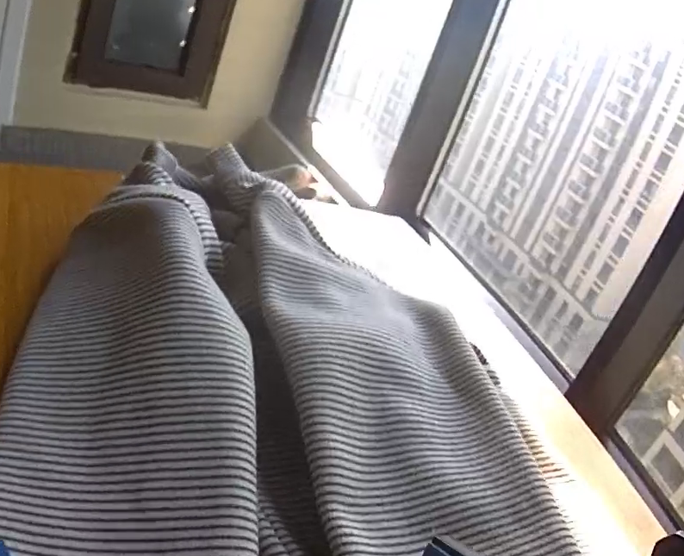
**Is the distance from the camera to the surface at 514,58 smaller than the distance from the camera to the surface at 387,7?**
Yep

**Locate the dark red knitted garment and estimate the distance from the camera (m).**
This photo doesn't show any dark red knitted garment.

